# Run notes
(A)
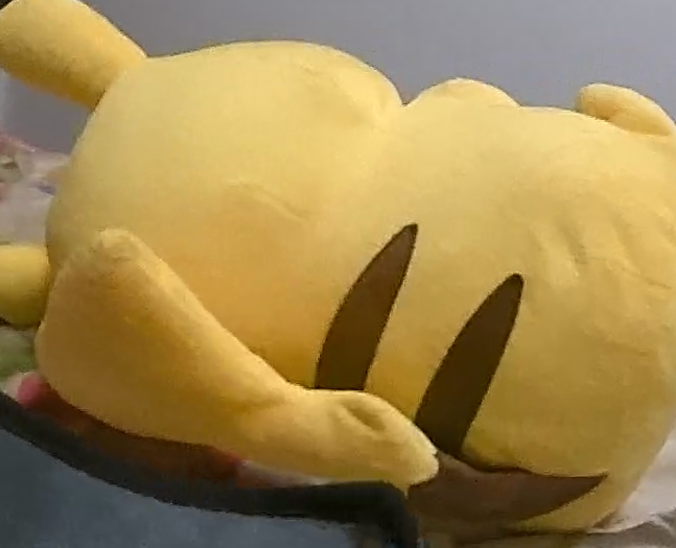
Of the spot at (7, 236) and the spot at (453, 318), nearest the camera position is the spot at (453, 318).
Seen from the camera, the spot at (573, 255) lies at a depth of 34.9 centimeters.
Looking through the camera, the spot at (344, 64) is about 44.4 centimeters away.
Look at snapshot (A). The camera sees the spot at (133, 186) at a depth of 39.9 centimeters.
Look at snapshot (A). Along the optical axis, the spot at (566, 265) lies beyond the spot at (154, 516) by 17.8 centimeters.
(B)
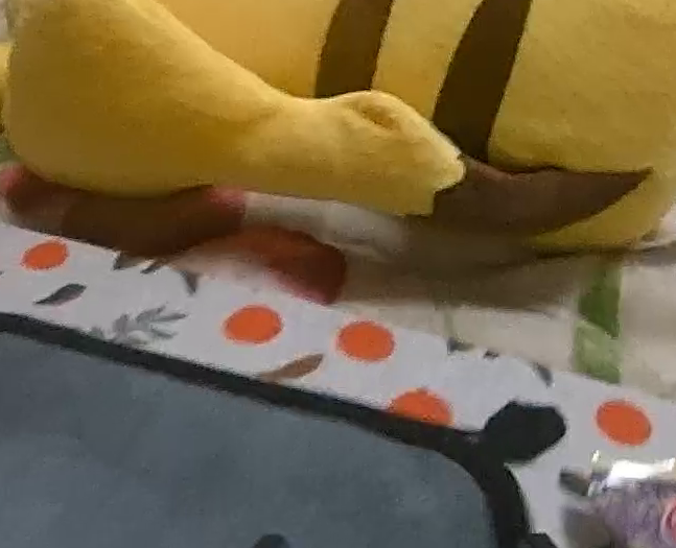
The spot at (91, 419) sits 22.7 centimeters from the camera.
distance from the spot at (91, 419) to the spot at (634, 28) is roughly 25.5 centimeters
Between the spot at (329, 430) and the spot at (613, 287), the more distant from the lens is the spot at (613, 287).
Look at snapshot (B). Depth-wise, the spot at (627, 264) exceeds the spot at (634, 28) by 8.9 centimeters.
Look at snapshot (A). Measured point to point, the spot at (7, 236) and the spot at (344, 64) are 38.5 centimeters apart.
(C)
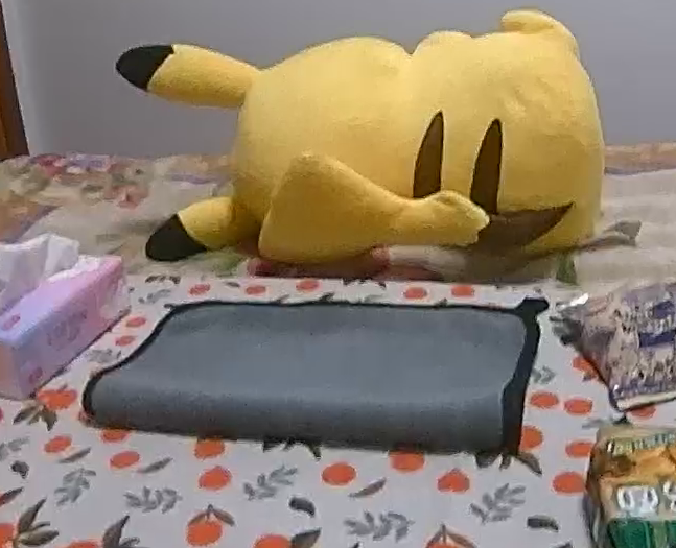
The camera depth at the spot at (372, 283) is 71.8 centimeters.
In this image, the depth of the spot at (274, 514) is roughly 43.5 centimeters.
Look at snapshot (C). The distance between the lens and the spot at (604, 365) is 52.5 centimeters.
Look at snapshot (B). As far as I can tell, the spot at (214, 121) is 30.1 centimeters from the camera.
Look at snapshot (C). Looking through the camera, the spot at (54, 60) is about 208.0 centimeters away.
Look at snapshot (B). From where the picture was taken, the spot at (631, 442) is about 25.1 centimeters away.
